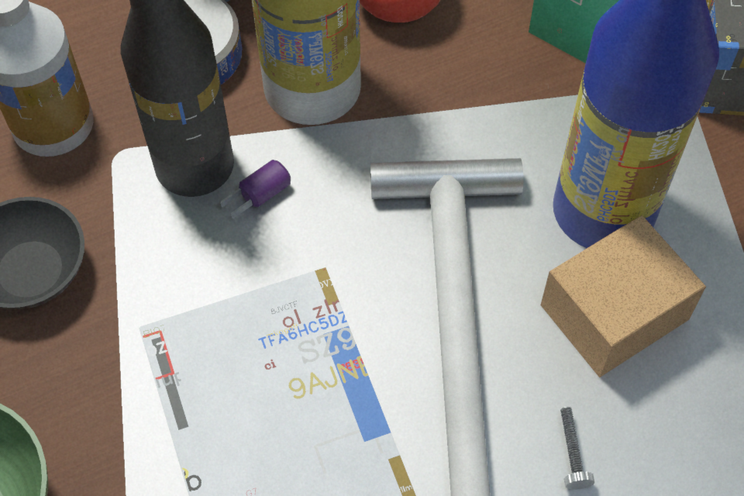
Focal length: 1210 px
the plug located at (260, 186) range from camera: 873 mm
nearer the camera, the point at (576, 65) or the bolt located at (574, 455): The bolt located at (574, 455)
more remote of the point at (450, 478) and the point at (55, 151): The point at (55, 151)
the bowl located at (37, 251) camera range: 865 mm
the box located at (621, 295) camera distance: 792 mm
